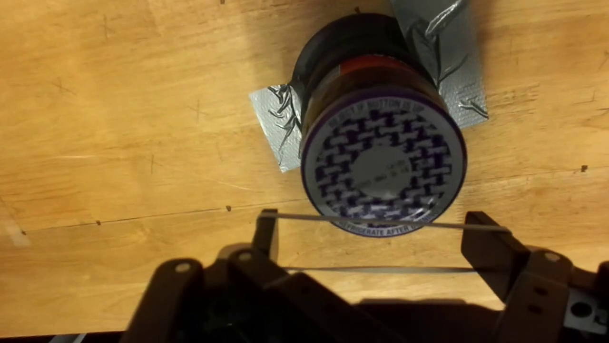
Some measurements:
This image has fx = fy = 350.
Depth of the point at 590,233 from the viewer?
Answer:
30.4 cm
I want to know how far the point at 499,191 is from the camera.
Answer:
29.3 cm
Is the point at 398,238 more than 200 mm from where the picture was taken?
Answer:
yes
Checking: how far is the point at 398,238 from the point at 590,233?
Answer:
16.3 cm
